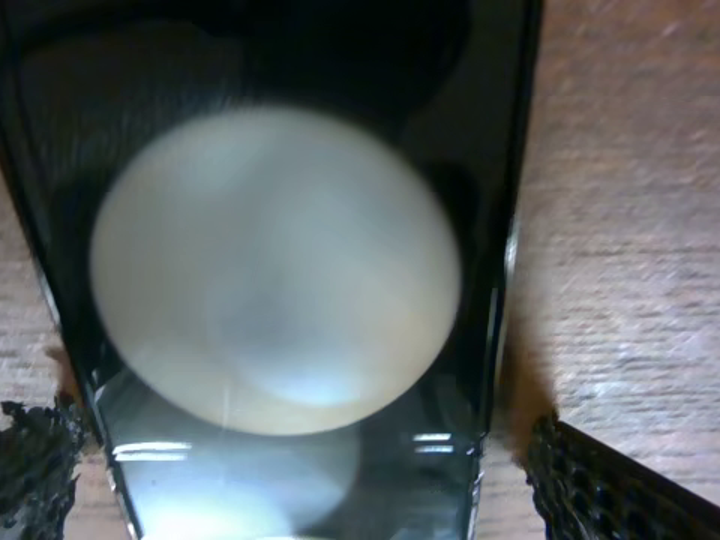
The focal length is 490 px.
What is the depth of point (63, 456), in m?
0.093
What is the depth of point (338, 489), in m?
0.098
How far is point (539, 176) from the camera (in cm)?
7.4
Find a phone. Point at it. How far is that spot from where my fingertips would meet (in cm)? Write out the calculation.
Where the fingertips would meet: pixel (307, 443), depth ≈ 9.5 cm
Phone: pixel (96, 72), depth ≈ 6.7 cm
Ahead = object depth - fingertip depth = 6.7 - 9.5 = -2.8 cm
Right of the fingertips ≈ -2.9 cm
Down from the fingertips ≈ -6.1 cm
Straight-line distance = √(ahead² + right² + down²) = √((-2.8)² + (-2.9)² + (-6.1)²) = 7.3 cm
